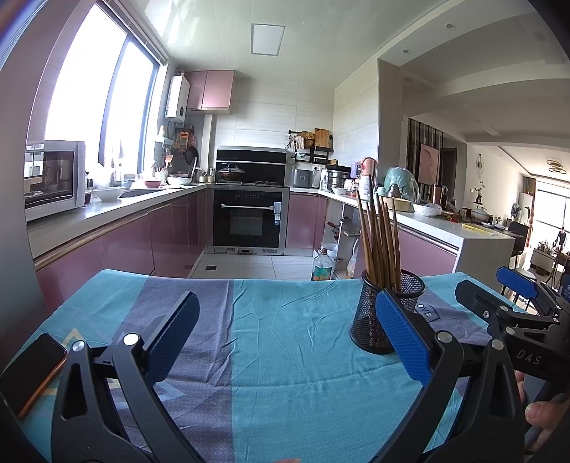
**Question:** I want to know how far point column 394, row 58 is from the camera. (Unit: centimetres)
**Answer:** Somewhere near 137.8 centimetres.

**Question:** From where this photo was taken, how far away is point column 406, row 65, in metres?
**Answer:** Approximately 1.590 metres.

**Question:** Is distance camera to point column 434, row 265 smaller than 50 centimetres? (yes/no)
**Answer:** no

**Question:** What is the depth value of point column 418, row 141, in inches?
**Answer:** 118.6 inches.

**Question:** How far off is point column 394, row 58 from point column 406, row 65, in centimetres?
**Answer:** My estimate is 40.1 centimetres.

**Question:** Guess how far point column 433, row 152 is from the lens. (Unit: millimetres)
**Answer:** It's roughly 3025 millimetres from the lens.

